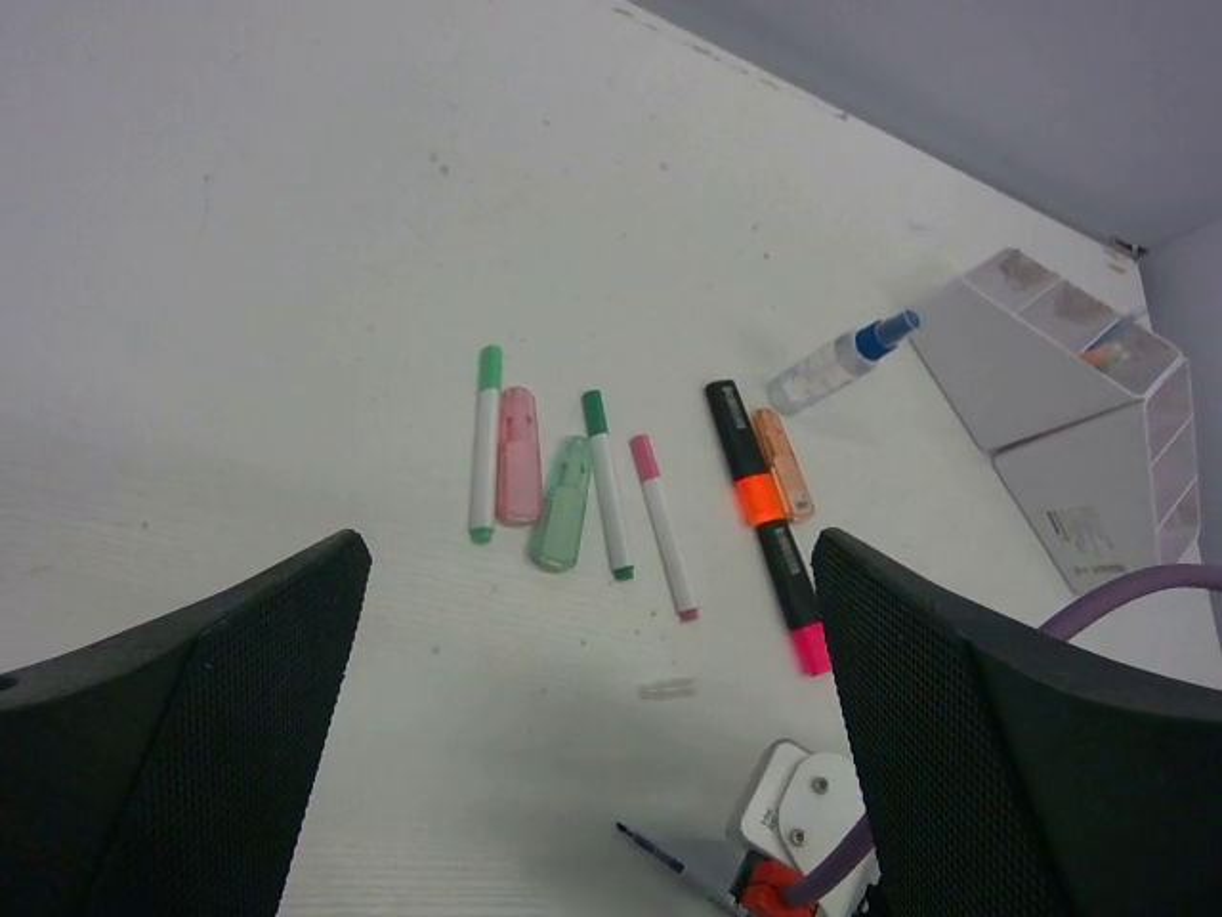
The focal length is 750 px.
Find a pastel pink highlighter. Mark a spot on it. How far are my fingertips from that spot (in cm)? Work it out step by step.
Where the fingertips would meet: at (581, 587), depth ≈ 14.8 cm
Pastel pink highlighter: at (518, 457), depth ≈ 44.2 cm
Forward = object depth - fingertip depth = 44.2 - 14.8 = 29.4 cm
Right of the fingertips ≈ -5.4 cm
Down from the fingertips ≈ -2.8 cm
Total distance = √(forward² + right² + down²) = √(29.4² + (-5.4)² + (-2.8)²) = 30.0 cm
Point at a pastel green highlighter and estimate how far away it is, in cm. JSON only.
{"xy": [564, 501], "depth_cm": 44.7}
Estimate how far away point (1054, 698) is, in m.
0.071
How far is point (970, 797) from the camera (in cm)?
8.7
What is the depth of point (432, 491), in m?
0.426
